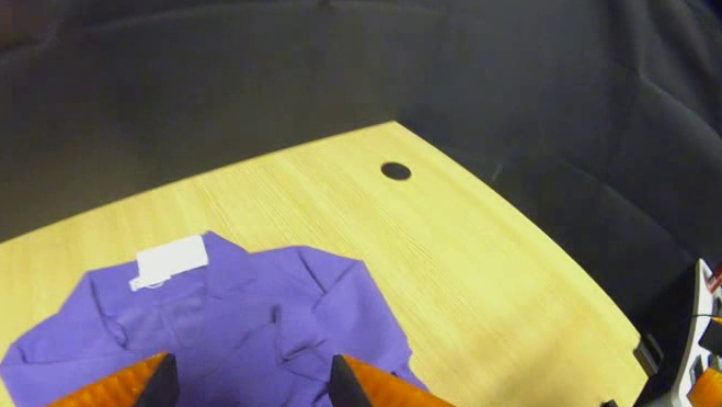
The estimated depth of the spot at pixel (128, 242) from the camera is 40.6 centimeters.
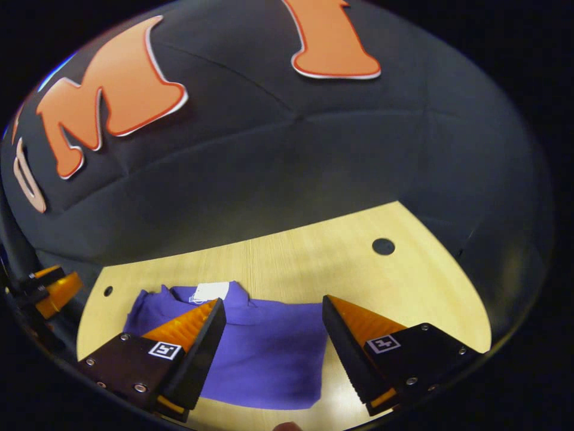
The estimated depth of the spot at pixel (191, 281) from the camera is 40.6 centimeters.
